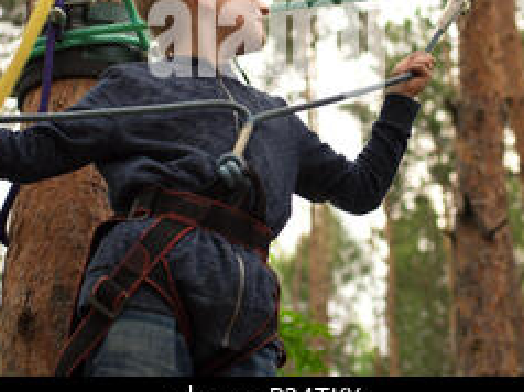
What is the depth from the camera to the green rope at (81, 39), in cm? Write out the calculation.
Edge pixels: (37, 44), (139, 38)
True span across the line of sight ≈ 23.3 cm
Span in pixels = √((139 − 37)² + (44 − 38)²) = 102 px
Focal length ≈ 890 px
Depth = focal length × true span / span in pixels = 890 × 23.3 / 102 = 203.3 cm
